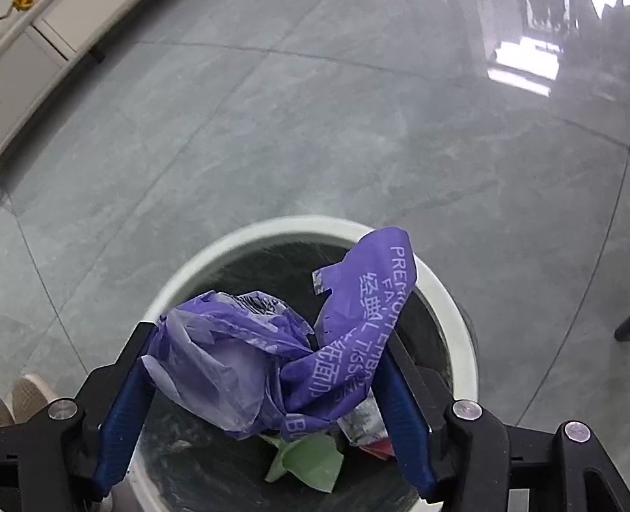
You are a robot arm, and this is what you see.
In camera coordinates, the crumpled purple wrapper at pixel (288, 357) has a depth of 0.107 metres.
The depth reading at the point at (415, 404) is 0.087 metres.
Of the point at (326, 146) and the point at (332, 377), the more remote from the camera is the point at (326, 146).
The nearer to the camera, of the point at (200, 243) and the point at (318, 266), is the point at (318, 266).
